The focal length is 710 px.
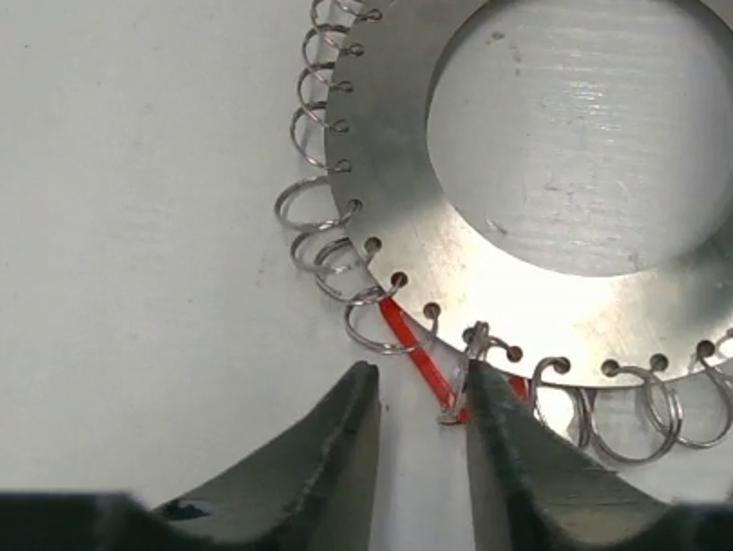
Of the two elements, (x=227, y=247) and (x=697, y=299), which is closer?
(x=697, y=299)

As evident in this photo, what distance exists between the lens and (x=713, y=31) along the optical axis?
0.18 m

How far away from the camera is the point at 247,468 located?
91 millimetres

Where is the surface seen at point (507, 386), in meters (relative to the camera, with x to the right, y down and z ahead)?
(0.026, 0.020, 0.126)

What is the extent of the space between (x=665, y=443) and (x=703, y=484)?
1.3cm

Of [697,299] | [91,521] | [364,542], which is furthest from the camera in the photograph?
[697,299]

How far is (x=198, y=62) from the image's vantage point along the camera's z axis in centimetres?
21.4

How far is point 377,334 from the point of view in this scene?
0.18 metres

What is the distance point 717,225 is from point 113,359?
16.2cm

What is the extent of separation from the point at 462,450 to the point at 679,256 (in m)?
0.07

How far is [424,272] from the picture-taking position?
18.2 cm

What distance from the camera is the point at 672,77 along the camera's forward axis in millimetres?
183

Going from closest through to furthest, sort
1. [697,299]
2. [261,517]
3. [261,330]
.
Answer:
[261,517] → [697,299] → [261,330]

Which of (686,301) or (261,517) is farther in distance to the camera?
(686,301)

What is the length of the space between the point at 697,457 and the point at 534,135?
91 millimetres

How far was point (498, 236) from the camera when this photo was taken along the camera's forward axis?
183mm

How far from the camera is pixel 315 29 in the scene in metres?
0.20

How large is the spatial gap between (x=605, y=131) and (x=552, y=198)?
23mm

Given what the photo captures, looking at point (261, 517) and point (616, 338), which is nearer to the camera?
point (261, 517)

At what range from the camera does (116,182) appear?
21.0 cm

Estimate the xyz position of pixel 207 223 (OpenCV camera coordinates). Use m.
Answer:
(-0.043, -0.014, 0.201)

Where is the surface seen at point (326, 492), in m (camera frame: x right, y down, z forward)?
(-0.004, 0.025, 0.082)

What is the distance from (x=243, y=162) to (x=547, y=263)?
0.09 m
